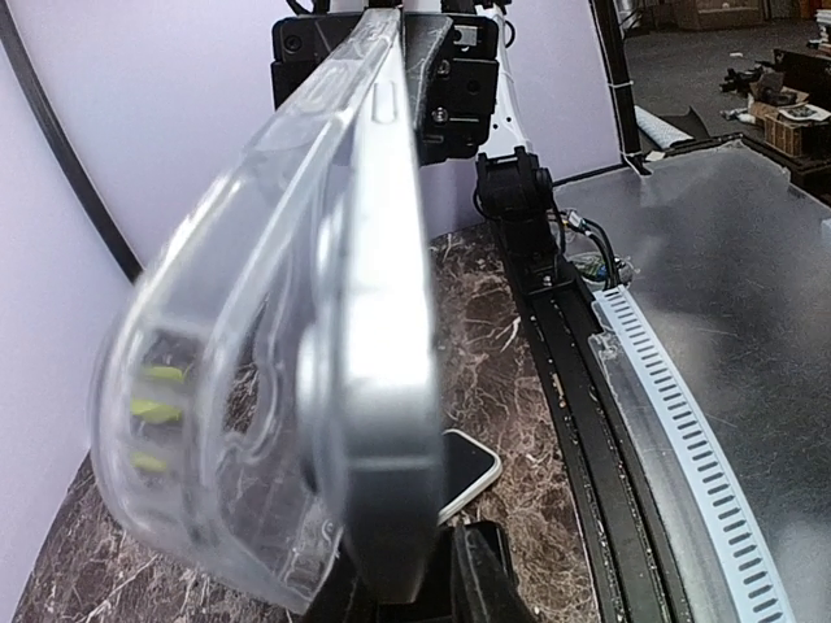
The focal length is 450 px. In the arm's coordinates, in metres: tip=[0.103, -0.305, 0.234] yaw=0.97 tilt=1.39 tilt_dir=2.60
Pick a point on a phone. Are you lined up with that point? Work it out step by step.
Phone: at (474, 466)
Where the gripper would land, going straight down: below the picture
Error right in the picture ≈ -0.016 m
Error up in the picture ≈ 0.168 m
Picture right, in the arm's axes = (cos(yaw), sin(yaw)) = (cos(0.97), sin(0.97)) = (0.565, 0.825)
Picture up, in the arm's axes = (-sin(yaw), cos(yaw)) = (-0.825, 0.565)
Move = error right × picture right + error up × picture up = -0.016 × (0.565, 0.825) + 0.168 × (-0.825, 0.565) = (-0.148, 0.082) m
Target = tip + move = (0.103, -0.305) + (-0.148, 0.082) = (-0.045, -0.223) m
Distance to move = √((-0.148)² + 0.082²) = 0.169 m
Lined up (within 0.02 m)? 0.169 ≥ 0.02, so no
